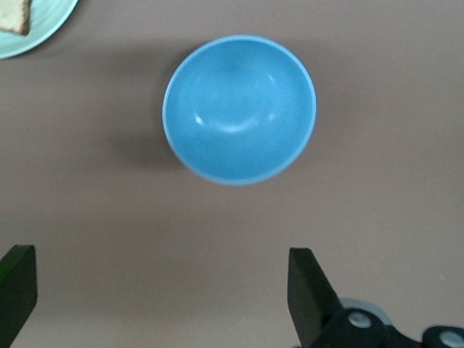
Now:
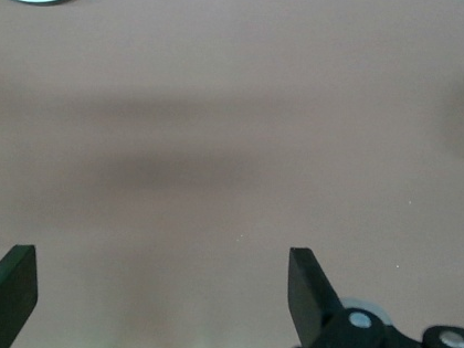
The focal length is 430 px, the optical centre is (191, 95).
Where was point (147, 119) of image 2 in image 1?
[129, 194]
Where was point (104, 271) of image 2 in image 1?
out of view
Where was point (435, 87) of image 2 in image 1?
out of view
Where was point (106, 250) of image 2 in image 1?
[83, 341]
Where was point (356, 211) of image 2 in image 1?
[380, 291]
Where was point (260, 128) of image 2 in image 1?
[267, 202]
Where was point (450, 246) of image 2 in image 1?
out of view
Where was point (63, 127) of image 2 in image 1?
[25, 205]
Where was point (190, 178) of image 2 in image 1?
[183, 260]
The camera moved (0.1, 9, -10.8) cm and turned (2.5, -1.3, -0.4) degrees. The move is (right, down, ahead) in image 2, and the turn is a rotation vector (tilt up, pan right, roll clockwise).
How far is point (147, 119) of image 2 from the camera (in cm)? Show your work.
In image 1: (129, 194)
Lens distortion: small
Corrected for the turn = (129, 194) rotated by (-2.5, 1.3, 0.4) degrees = (138, 213)
Disparity in y = 213 − 119 = 94 px
Pixels from centre = 213 − 95 = 118 px
Depth = (focal length × move down − pixels from centre × move ahead) ÷ disparity = (430 × 9 − 118 × (-10.8)) ÷ 94 = (3870 − (-1274.4)) ÷ 94 = 5144.4 ÷ 94 = 54.7 cm
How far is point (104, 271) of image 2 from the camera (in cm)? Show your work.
In image 1: out of view, so can't triangulate
Depth by eye ≈ 59.4 cm
